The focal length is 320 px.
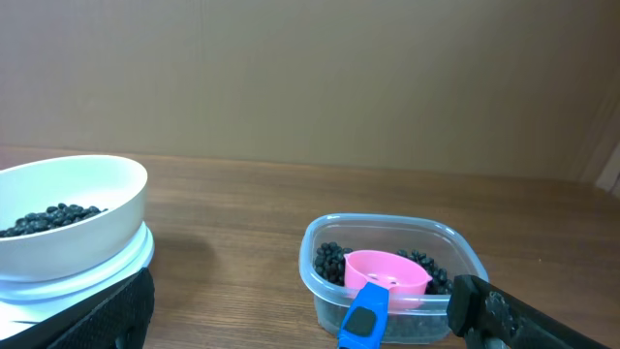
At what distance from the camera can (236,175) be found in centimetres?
57.7

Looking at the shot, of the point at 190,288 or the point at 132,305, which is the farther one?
the point at 190,288

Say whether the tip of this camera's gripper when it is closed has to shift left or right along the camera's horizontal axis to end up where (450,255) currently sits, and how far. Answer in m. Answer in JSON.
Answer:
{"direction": "right", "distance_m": 0.146}

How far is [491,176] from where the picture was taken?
2.053 feet

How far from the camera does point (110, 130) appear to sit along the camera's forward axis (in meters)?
0.633

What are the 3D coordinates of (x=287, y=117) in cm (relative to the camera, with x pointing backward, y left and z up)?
(-60.4, 3.7, 10.8)

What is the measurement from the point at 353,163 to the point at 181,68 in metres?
0.371

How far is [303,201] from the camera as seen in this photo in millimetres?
506

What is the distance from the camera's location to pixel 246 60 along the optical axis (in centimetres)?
56.1

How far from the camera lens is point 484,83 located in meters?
0.557

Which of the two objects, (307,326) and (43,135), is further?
(43,135)

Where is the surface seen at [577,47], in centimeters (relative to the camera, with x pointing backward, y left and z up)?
(-52.5, -45.7, 21.4)

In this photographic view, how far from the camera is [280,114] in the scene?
601mm

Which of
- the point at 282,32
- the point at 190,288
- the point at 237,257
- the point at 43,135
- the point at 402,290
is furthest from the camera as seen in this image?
the point at 43,135

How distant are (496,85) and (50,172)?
0.683 m

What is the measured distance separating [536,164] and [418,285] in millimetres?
526

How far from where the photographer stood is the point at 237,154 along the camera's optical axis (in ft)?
2.104

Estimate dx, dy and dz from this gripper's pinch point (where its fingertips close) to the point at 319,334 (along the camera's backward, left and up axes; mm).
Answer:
(-196, -12, -115)

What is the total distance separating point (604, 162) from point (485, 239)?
1.283 ft

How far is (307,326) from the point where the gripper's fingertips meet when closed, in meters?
0.232

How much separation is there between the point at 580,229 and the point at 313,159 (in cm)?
45.0

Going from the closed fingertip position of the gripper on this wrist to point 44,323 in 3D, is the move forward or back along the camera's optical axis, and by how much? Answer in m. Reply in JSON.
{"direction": "back", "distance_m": 0.031}

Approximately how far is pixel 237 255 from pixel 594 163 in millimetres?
696

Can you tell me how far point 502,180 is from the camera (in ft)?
2.000

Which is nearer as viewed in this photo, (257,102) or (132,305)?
(132,305)

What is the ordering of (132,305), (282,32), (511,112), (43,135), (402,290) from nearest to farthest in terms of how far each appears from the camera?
(132,305) < (402,290) < (282,32) < (511,112) < (43,135)

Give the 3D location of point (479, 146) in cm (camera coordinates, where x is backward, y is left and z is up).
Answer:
(-60.8, -33.5, 5.3)
